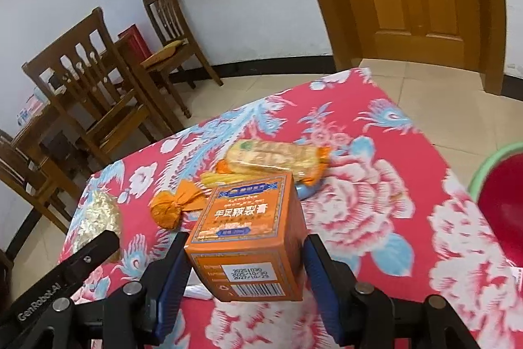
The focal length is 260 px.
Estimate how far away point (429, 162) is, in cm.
21.0
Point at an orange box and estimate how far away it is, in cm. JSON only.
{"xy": [242, 247], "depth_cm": 9.5}
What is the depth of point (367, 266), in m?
0.178
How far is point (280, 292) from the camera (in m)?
0.104
